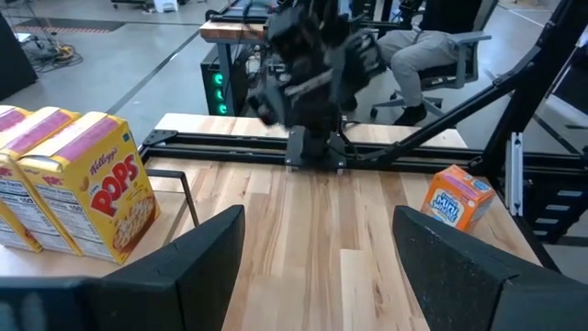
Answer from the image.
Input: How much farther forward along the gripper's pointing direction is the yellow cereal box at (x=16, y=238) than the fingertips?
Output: 5.5 inches
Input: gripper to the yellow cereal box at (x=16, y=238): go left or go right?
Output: left
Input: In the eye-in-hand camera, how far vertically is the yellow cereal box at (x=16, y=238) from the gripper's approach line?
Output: 4.0 inches down
